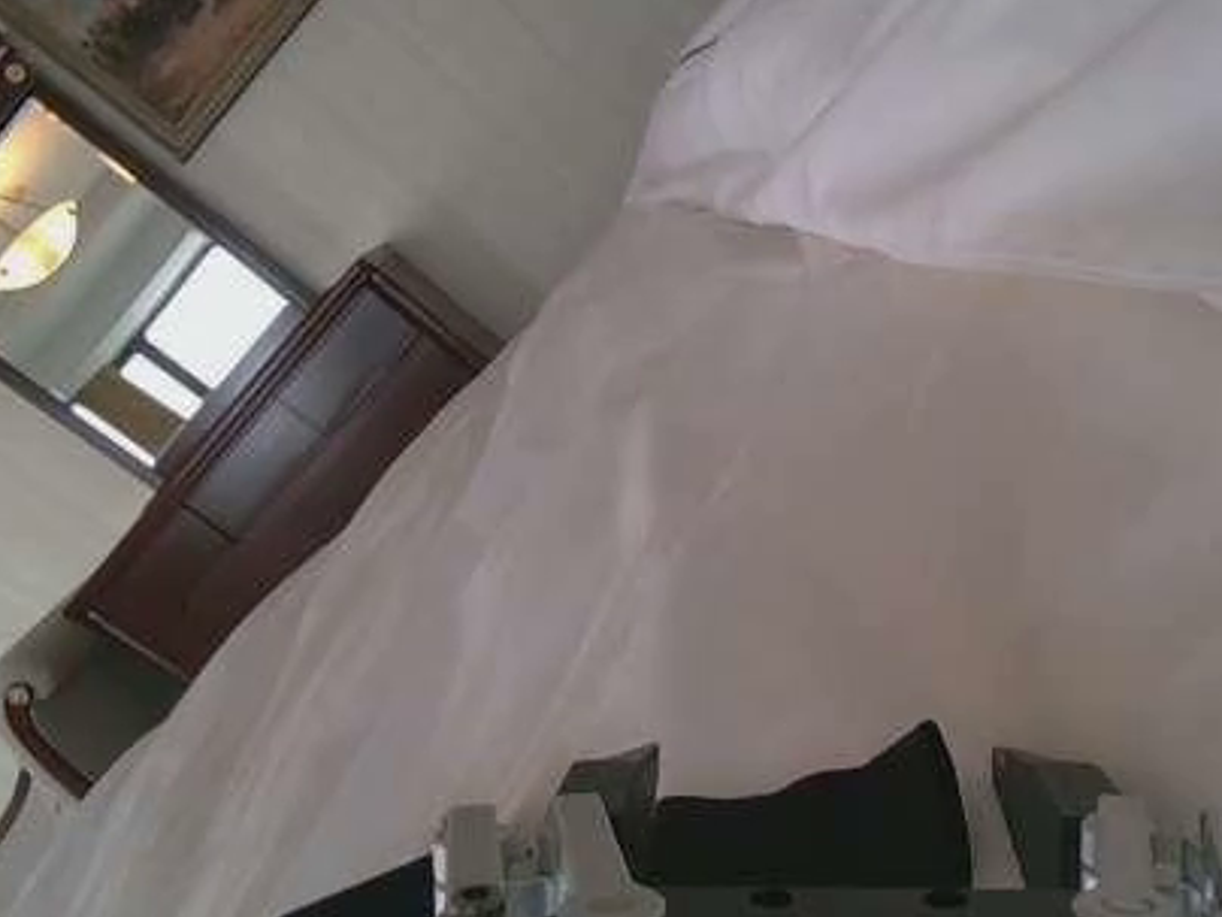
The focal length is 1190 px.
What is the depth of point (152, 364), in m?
3.150
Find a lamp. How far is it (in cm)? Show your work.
Position in the image: (37, 249)
Edges: (3, 290), (20, 195)
Size in pixels = √((20 − 3)² + (290 − 195)²) = 97 px
Physical size ≈ 24.7 cm
Distance from the camera = focal length × physical size / size in pixels = 1190 × 24.7 / 97 = 303.0 cm
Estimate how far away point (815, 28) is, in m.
0.556
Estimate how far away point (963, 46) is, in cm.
34.1
